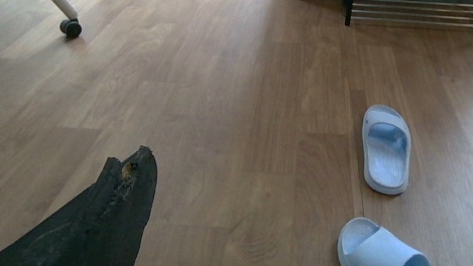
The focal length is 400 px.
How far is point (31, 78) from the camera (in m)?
1.053
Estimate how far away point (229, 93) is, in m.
1.007
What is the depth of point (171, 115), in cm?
92.5
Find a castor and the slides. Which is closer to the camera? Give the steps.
Castor: at (71, 28), depth ≈ 122.7 cm
Slides: at (386, 147), depth ≈ 80.4 cm
Compare the depths: 80.4 < 122.7
Answer: slides
